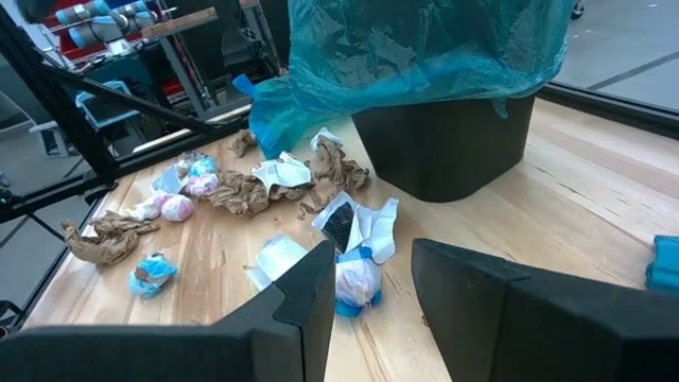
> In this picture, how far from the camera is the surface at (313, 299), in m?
0.066 metres.
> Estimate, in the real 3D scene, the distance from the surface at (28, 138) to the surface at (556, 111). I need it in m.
5.178 metres.
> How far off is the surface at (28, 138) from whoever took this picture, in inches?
152.4 inches.
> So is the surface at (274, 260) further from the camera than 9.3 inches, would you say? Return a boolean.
True
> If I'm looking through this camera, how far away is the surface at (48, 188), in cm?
73.7 centimetres.
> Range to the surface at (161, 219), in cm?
51.1 centimetres.
